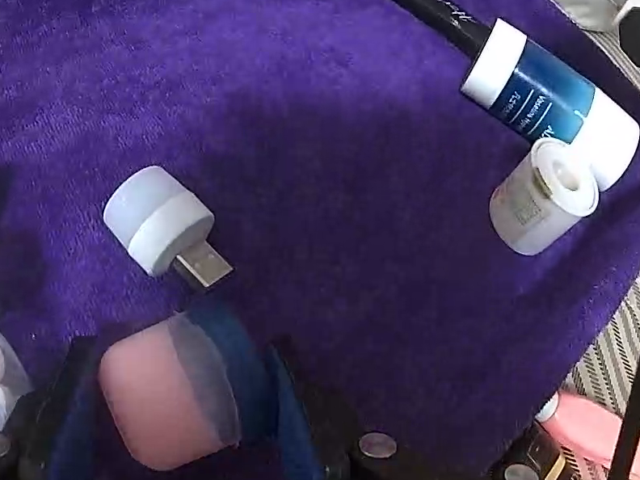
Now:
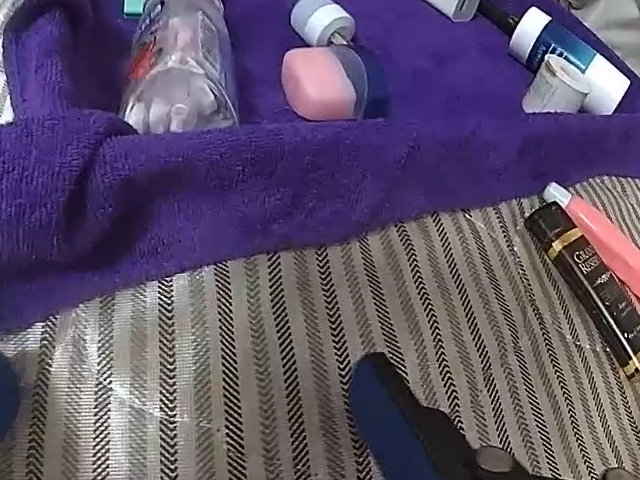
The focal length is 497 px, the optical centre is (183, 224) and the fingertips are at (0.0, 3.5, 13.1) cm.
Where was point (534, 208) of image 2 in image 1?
[516, 439]
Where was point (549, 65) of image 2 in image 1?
[537, 171]
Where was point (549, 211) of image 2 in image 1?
[533, 435]
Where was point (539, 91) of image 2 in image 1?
[522, 213]
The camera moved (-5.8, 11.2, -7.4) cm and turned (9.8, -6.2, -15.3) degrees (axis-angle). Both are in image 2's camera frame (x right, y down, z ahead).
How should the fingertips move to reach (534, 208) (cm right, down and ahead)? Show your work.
In image 1: (516, 439)
Lens distortion: too large to triangulate
Estimated depth ≈ 16.9 cm
Right of the camera ≈ 14.6 cm
Down from the camera ≈ -0.6 cm
Offset = (right, down, depth) - fingertips = (14.6, -0.6, 16.9) - (0.0, 3.5, 13.1) = (14.6, -4.1, 3.8) cm
Would closing now pinch that exact spot? no
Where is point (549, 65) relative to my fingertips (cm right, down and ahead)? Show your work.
In image 1: (537, 171)
Lens distortion: too large to triangulate
Estimated depth ≈ 18.2 cm
Right of the camera ≈ 17.6 cm
Down from the camera ≈ -7.7 cm
Offset = (right, down, depth) - fingertips = (17.6, -7.7, 18.2) - (0.0, 3.5, 13.1) = (17.6, -11.2, 5.1) cm
Would closing now pinch that exact spot? no
